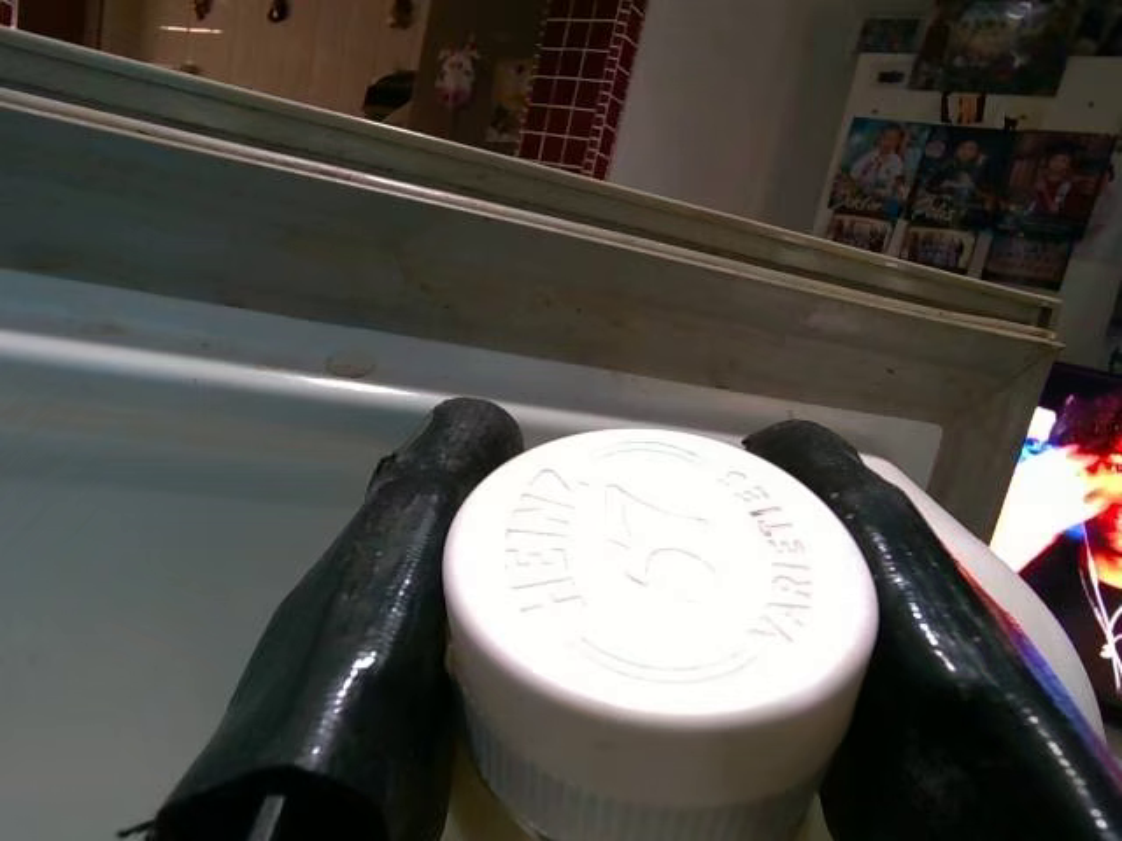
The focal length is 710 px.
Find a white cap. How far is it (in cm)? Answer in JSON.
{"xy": [663, 605], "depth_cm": 5.9}
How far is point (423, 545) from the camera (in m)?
0.07
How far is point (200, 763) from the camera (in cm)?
5.4
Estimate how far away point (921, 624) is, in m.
0.06
